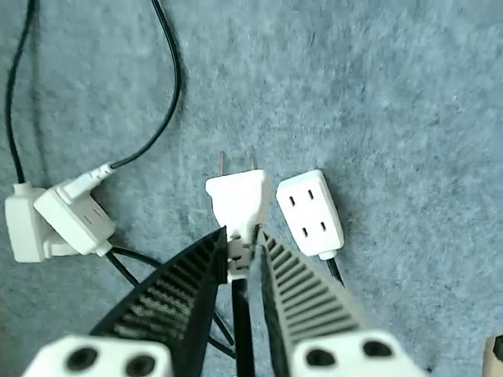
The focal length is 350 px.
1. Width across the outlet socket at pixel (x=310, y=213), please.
Around 31 millimeters, I'd say.
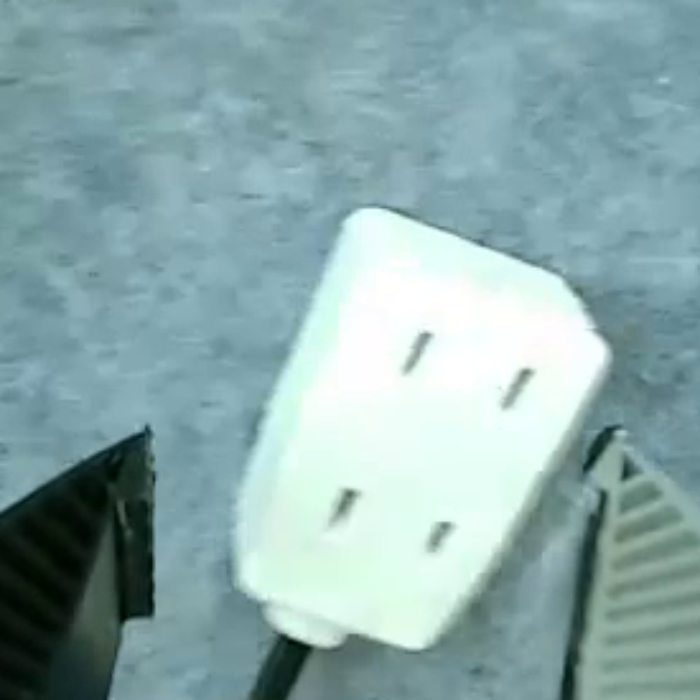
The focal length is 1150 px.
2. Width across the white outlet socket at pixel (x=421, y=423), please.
Around 33 millimeters, I'd say.
